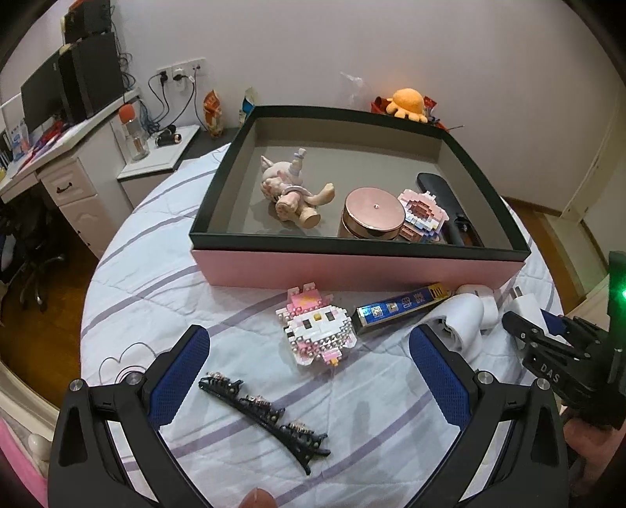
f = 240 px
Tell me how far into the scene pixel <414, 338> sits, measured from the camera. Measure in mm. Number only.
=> 101
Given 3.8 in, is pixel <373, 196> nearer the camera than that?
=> no
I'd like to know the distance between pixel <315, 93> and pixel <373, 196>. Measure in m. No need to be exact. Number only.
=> 1.03
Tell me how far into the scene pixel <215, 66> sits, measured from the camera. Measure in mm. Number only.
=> 756
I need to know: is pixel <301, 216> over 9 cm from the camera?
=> yes
